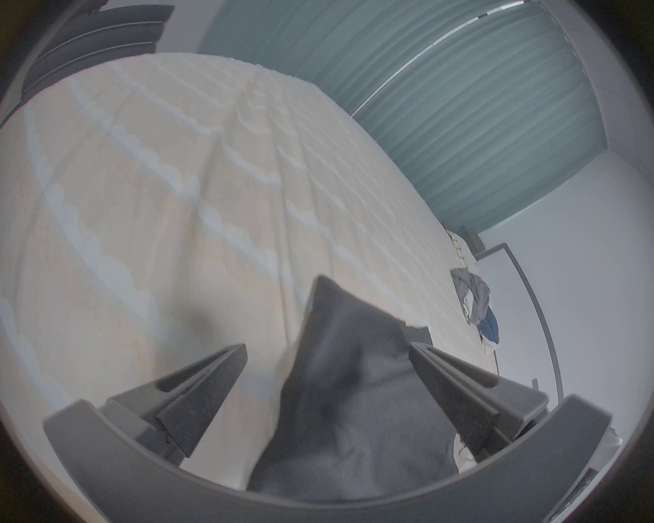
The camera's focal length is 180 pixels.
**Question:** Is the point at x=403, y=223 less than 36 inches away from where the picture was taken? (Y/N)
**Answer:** Y

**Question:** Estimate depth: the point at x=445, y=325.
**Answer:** 34.2 centimetres

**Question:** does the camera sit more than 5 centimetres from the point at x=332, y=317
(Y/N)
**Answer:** Y

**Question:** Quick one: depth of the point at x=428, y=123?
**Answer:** 100.2 centimetres

